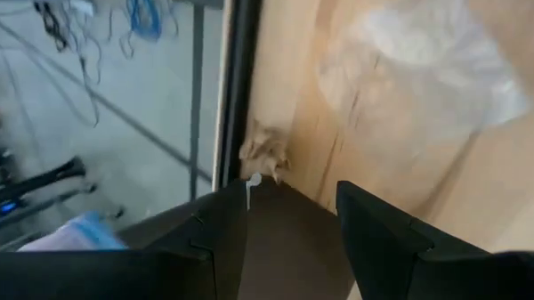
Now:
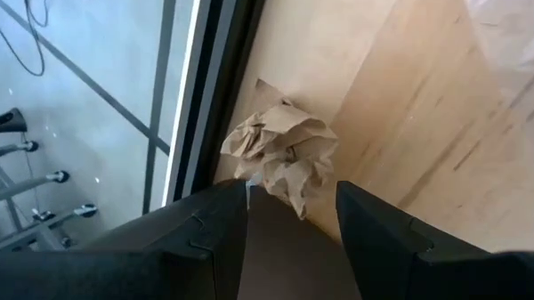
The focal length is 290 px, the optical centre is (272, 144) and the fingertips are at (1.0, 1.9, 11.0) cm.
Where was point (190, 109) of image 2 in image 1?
[222, 141]
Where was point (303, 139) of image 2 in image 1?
[273, 146]
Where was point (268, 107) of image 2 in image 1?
[258, 133]
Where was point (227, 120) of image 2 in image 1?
[242, 143]
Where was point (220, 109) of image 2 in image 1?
[237, 137]
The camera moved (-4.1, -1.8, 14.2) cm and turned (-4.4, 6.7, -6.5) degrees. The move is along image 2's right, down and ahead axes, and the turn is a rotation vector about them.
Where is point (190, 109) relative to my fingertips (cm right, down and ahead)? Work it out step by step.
Match in image 1: (222, 141)
Lens distortion: small
With the camera's turn undone = (222, 141) rotated by (4.4, -6.7, 6.5) degrees = (188, 110)
Shift in x = 188 − 190 = -2 px, too small to triangulate
Estimated depth ≈ 15.4 cm
Right of the camera = (x − centre x) × depth / focal length = (190 − 272) × 15.4 / 290 = -4.4 cm
Down from the camera = (y − centre y) × depth / focal length = (109 − 144) × 15.4 / 290 = -1.9 cm
From the fingertips = (right, down, depth) − fingertips = (-4.4, -1.9, 15.4) − (1.0, 1.9, 11.0) = (-5.4, -3.8, 4.4) cm
Between the fingers? no
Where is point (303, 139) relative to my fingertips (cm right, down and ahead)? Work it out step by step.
Match in image 1: (273, 146)
Lens distortion: small
With the camera's turn undone = (273, 146) rotated by (4.4, -6.7, 6.5) degrees = (240, 122)
Shift in x = 240 − 303 = -63 px
Pixels from centre = 240 − 272 = -32 px
Depth = (focal length × move right − pixels from centre × move ahead) / shift = (290 × (-4.1) − (-32) × 14.2) / (-63) = (-1189 − (-454.4)) / (-63) = -734.6 / (-63) = 11.7 cm
Right of the camera = (x − centre x) × depth / focal length = (303 − 272) × 11.7 / 290 = 1.3 cm
Down from the camera = (y − centre y) × depth / focal length = (139 − 144) × 11.7 / 290 = -0.2 cm
From the fingertips = (right, down, depth) − fingertips = (1.3, -0.2, 11.7) − (1.0, 1.9, 11.0) = (0.3, -2.1, 0.7) cm
Between the fingers? maybe
